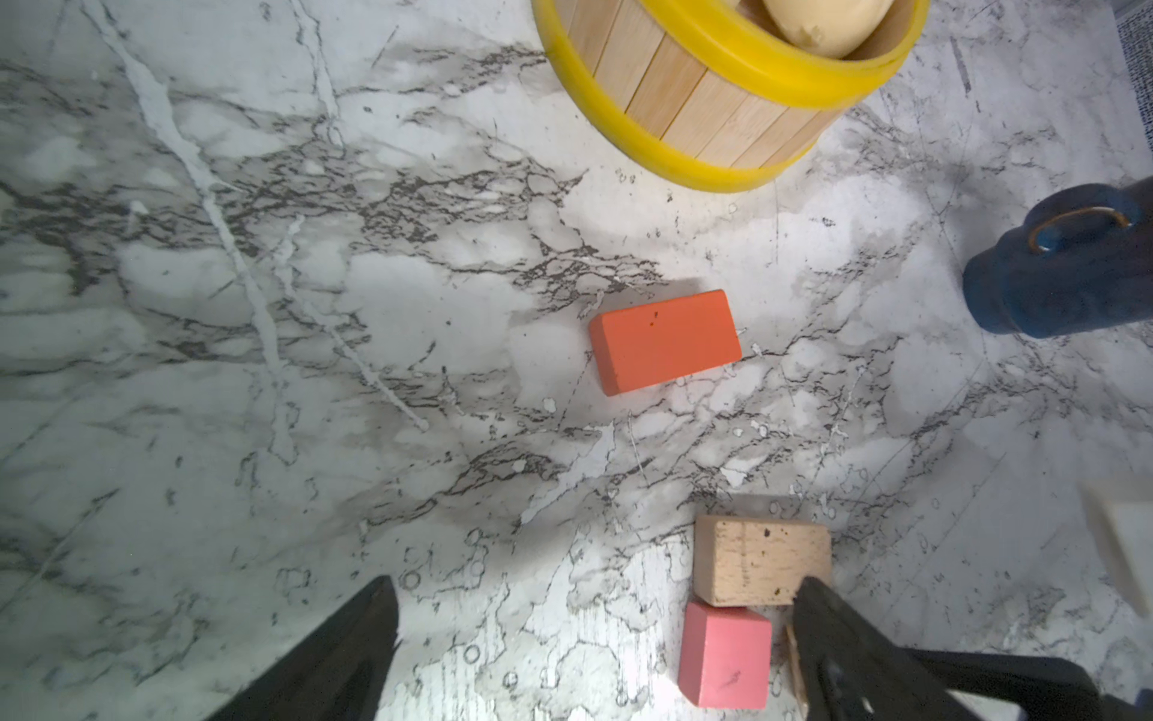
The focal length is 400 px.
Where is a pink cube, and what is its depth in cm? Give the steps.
Pixel: (726, 644)
Edge pixels: (681, 652), (769, 661)
Span in pixels = √((769 - 681)² + (661 - 652)²) = 88 px
Real span ≈ 3.4 cm
Distance = focal length × real span / span in pixels = 400 × 3.4 / 88 = 15.5 cm
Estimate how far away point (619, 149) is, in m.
0.184
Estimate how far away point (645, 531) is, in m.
0.161
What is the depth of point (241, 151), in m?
0.134
